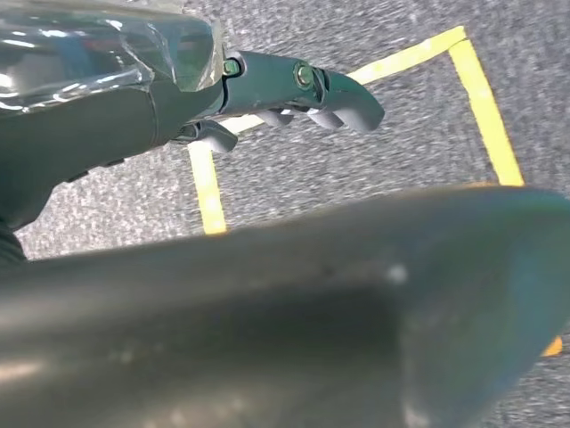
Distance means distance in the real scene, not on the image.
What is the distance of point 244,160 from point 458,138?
1.102ft

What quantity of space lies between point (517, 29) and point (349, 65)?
23.7 cm

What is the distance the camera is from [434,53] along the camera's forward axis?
56.7cm

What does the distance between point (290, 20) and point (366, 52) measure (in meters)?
0.135

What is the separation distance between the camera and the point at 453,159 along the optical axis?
1.856 ft

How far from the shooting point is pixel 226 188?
66.2 cm

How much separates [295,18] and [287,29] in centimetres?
2.2

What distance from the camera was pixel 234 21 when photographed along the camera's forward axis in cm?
64.7

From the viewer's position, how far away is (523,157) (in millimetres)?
542

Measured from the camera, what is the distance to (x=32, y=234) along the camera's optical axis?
2.563 feet

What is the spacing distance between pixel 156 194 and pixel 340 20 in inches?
16.94

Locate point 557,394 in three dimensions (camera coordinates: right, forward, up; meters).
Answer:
(0.393, 0.543, -0.260)

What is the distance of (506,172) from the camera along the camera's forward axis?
1.798ft

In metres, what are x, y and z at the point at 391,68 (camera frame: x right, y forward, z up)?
(0.162, 0.583, 0.222)

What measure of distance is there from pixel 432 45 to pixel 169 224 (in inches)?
20.47

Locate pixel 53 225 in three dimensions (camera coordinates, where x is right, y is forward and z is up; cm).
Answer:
(-46.3, 76.5, -2.2)

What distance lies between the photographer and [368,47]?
591mm

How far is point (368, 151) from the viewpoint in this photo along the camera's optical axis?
0.598 m
